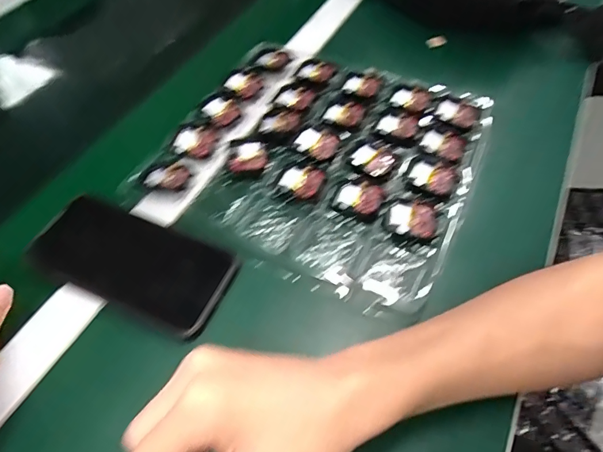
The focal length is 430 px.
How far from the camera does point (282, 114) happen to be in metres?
0.433

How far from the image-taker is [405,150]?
1.362 ft

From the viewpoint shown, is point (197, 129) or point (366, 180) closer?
point (366, 180)

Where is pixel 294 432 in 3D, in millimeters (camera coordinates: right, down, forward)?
(-3, 106, 221)

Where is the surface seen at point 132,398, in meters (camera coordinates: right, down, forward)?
(-0.122, 0.125, 0.310)

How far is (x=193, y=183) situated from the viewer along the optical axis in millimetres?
391

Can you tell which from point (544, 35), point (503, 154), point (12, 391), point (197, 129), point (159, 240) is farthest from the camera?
point (503, 154)

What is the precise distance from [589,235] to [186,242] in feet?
3.837

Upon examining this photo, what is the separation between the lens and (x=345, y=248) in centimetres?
35.6

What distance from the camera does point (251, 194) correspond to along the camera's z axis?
15.33 inches

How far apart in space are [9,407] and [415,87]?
0.433m

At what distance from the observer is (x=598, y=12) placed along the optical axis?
48.9 centimetres

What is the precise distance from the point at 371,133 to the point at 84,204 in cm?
27.0

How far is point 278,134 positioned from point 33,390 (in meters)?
0.288

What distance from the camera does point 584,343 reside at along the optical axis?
264 millimetres

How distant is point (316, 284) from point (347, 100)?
0.738 feet

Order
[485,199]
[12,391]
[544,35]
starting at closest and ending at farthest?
1. [12,391]
2. [544,35]
3. [485,199]

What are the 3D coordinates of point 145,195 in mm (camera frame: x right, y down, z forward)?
(-137, -26, 377)

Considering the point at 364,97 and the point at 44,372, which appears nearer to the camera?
the point at 44,372

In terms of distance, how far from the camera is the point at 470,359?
25.2 centimetres

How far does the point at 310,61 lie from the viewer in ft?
1.603

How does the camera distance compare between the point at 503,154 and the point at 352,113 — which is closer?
the point at 352,113

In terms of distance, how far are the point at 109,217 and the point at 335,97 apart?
261 mm
